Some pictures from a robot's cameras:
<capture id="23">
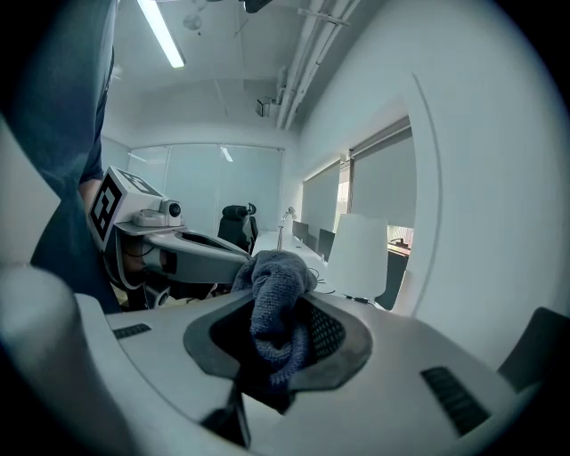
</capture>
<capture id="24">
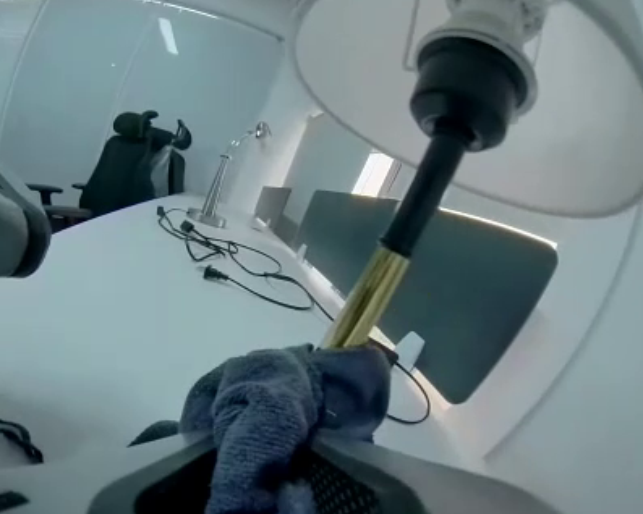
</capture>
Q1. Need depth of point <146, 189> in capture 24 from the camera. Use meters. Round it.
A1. 1.3

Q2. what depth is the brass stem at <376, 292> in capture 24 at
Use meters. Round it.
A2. 0.1

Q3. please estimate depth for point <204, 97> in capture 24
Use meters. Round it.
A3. 1.9

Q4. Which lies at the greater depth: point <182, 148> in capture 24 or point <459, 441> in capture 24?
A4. point <182, 148> in capture 24

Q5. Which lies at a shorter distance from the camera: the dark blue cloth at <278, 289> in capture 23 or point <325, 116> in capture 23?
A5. dark blue cloth at <278, 289> in capture 23

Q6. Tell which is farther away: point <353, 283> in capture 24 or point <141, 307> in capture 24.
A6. point <353, 283> in capture 24

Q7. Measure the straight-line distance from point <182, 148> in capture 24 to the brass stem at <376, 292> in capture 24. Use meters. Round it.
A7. 2.0

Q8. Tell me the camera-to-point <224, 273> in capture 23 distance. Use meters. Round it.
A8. 0.1

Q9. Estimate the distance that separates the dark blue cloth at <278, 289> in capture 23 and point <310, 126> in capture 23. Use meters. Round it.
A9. 2.5

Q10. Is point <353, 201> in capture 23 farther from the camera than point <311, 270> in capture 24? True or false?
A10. true

